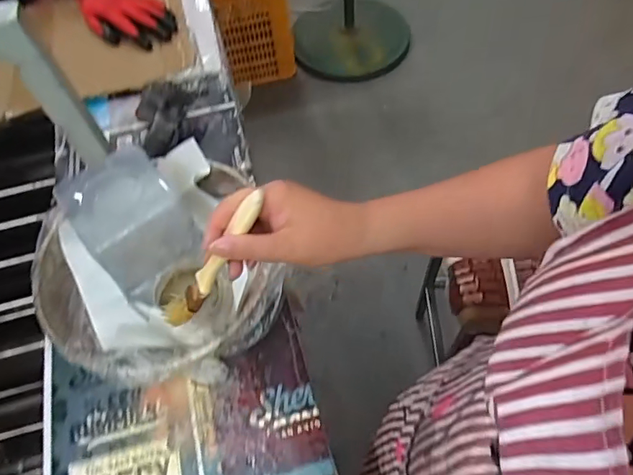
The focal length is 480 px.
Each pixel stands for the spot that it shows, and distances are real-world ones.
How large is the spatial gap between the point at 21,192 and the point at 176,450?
480 mm

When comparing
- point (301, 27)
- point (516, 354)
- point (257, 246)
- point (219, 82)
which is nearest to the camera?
point (516, 354)

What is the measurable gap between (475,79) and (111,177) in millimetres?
1918

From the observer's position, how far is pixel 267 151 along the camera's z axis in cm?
188.1

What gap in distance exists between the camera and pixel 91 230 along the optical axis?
1.516ft

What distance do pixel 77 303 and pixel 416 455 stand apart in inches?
16.29

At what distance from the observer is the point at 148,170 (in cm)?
51.3

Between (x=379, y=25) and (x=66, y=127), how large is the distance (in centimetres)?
172.6

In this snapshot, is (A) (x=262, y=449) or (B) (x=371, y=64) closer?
(A) (x=262, y=449)

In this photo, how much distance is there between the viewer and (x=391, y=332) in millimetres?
1399

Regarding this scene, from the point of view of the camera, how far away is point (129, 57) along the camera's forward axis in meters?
0.792

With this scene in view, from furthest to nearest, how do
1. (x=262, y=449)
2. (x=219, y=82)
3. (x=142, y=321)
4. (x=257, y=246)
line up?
(x=219, y=82)
(x=142, y=321)
(x=262, y=449)
(x=257, y=246)

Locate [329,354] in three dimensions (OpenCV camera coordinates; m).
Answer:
(0.036, 0.335, 1.370)

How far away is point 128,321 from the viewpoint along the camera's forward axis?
532 millimetres

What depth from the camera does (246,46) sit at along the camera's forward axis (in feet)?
5.881

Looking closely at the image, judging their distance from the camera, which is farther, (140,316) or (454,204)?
(140,316)

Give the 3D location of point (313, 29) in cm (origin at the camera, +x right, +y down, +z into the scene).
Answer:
(-1.3, -86.4, 198.4)

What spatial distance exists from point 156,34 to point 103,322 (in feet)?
1.639

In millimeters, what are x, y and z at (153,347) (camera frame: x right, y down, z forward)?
(-171, 116, 501)

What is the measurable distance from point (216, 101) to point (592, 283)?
62.2cm

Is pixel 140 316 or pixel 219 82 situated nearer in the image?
pixel 140 316

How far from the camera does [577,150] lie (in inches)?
12.80

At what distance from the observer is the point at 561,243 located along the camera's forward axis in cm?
25.4
